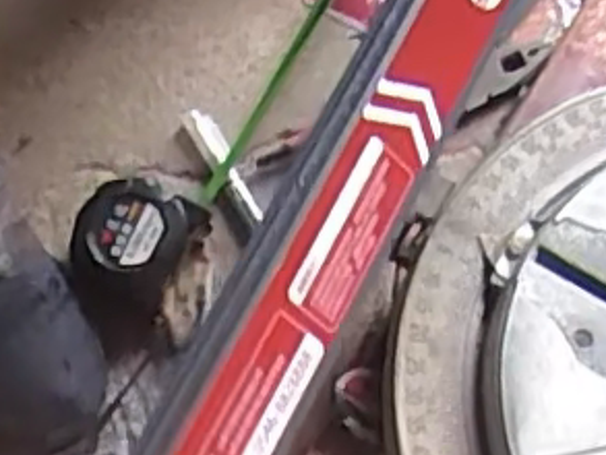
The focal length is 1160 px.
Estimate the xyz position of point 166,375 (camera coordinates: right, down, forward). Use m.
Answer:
(-0.078, 0.085, 0.657)

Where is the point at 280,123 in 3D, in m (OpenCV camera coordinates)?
(-0.014, -0.064, 0.716)

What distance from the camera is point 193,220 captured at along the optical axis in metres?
0.655

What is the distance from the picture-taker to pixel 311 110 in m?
0.722

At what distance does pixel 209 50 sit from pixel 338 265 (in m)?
0.345

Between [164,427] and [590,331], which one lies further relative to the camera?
[590,331]

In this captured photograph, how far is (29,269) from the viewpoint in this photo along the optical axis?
0.625 metres

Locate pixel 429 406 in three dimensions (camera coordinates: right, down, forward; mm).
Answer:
(62, 89, 572)

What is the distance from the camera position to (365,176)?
437 millimetres

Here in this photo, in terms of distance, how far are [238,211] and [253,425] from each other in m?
0.300

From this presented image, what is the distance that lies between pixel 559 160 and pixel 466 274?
85mm

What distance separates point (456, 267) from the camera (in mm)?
598

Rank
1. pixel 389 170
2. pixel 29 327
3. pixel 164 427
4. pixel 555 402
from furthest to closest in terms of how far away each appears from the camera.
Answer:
1. pixel 29 327
2. pixel 555 402
3. pixel 389 170
4. pixel 164 427

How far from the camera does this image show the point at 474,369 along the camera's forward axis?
58.5 cm

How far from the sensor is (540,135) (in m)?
0.636

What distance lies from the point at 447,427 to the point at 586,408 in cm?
6.7

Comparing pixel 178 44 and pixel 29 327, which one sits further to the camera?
pixel 178 44

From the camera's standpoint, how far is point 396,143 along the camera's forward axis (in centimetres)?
45.1

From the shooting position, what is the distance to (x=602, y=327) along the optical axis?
22.65 inches

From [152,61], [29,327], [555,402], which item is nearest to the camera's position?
[555,402]

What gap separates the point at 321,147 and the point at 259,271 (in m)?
0.056

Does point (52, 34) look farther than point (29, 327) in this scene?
Yes

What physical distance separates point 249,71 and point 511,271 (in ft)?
0.767
